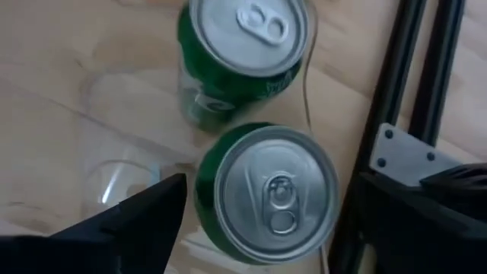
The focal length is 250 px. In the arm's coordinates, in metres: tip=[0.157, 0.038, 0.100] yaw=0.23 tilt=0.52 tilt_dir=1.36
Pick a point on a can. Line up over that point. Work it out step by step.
Can: at (266, 187)
Where the gripper would land: (270, 180)
Error right in the picture ≈ -0.005 m
Error up in the picture ≈ -0.002 m
Picture right, in the arm's axes = (cos(yaw), sin(yaw)) = (cos(0.23), sin(0.23)) = (0.974, 0.228)
Picture up, in the arm's axes = (-sin(yaw), cos(yaw)) = (-0.228, 0.974)
Move = error right × picture right + error up × picture up = -0.005 × (0.974, 0.228) + (-0.002) × (-0.228, 0.974) = (-0.004, -0.003) m
Goal = tip + move = (0.157, 0.038) + (-0.004, -0.003) = (0.153, 0.035) m
Distance to move = √((-0.004)² + (-0.003)²) = 0.005 m
Lined up before moving (within 0.02 m)? 0.005 < 0.02, so yes
